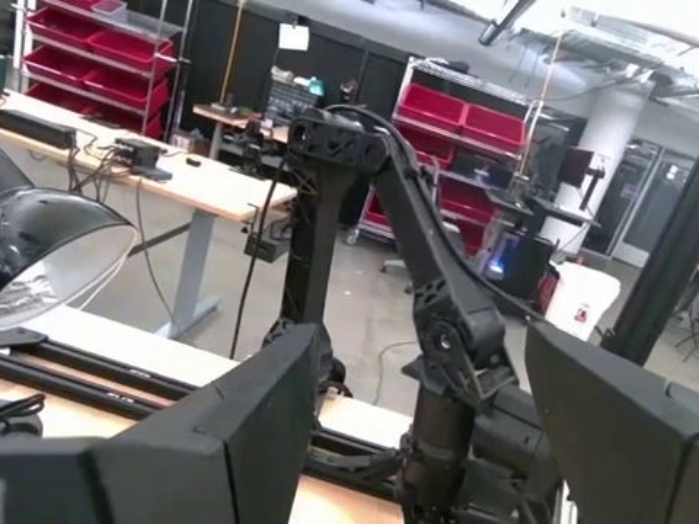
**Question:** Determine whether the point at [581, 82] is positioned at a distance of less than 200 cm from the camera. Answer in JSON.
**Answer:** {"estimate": false}

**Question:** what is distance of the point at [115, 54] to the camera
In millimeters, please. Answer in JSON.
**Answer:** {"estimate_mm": 4151}

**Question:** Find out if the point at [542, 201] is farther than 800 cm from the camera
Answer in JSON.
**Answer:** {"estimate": false}

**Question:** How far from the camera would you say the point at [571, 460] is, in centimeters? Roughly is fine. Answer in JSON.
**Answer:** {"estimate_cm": 8}

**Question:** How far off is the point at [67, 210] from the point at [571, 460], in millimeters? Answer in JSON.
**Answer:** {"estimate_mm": 401}

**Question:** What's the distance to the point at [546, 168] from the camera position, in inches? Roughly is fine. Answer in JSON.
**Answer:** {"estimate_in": 150}

